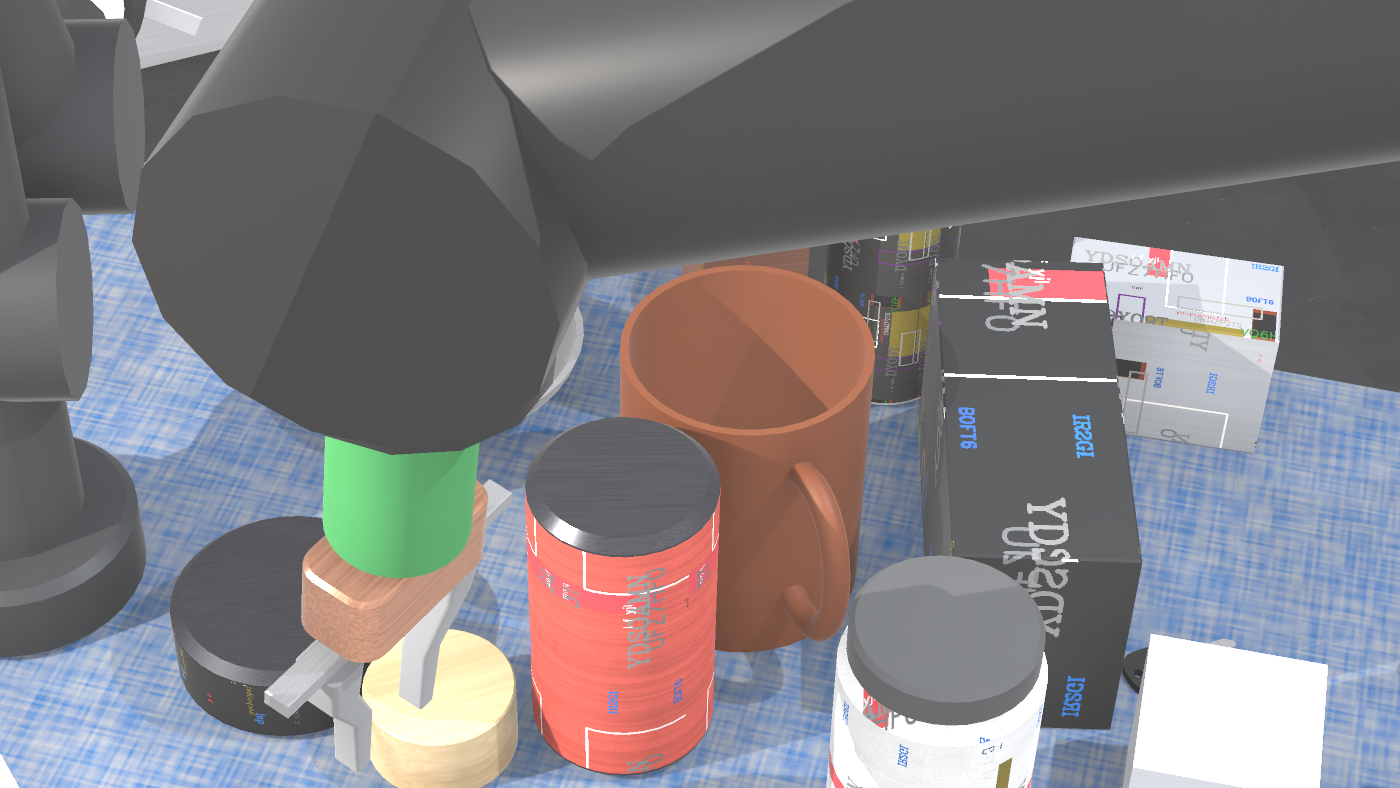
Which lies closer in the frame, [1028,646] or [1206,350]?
[1028,646]

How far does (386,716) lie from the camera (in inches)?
36.92

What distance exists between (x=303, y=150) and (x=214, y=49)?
227.2cm

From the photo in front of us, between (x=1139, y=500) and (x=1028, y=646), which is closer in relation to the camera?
(x=1028, y=646)

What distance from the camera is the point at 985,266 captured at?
1030 millimetres

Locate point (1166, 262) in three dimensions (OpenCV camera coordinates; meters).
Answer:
(0.189, -0.053, 1.078)

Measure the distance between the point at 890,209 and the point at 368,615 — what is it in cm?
22.3

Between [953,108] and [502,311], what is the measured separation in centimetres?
11.2

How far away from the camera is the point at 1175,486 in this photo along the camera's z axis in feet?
3.518

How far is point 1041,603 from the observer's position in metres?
0.932

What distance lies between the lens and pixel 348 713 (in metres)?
0.760

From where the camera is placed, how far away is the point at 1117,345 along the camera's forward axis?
1062 millimetres

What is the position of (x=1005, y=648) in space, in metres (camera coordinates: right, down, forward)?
(0.097, 0.080, 0.842)

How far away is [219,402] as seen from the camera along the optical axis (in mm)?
1097

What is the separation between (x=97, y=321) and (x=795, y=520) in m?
0.347

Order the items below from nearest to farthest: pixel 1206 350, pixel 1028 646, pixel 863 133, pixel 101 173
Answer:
pixel 863 133
pixel 1028 646
pixel 101 173
pixel 1206 350

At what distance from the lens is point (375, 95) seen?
0.563 meters
